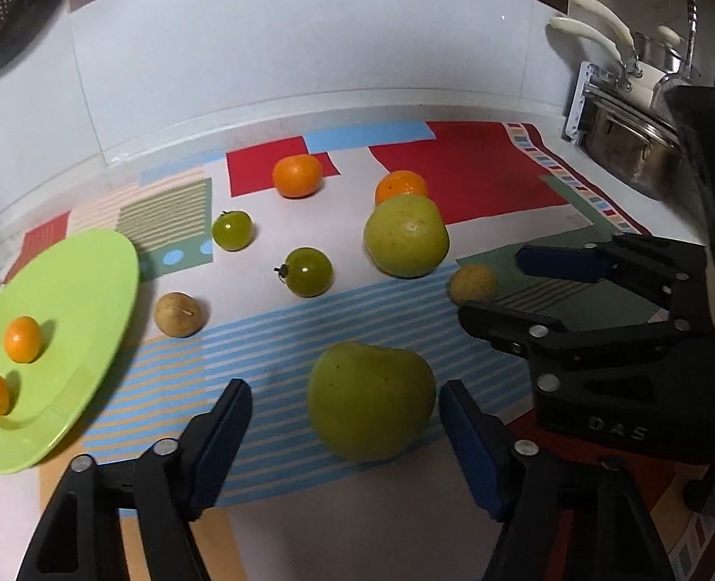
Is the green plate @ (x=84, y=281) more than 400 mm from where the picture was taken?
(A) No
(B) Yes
(A) No
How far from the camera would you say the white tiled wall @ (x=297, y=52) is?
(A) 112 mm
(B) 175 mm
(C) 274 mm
(C) 274 mm
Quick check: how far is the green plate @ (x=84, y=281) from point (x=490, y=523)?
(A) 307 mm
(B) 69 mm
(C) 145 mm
(A) 307 mm
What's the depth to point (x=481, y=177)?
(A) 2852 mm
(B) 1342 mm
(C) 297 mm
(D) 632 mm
(C) 297 mm
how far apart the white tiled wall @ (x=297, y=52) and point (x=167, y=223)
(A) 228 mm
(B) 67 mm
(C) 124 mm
(A) 228 mm
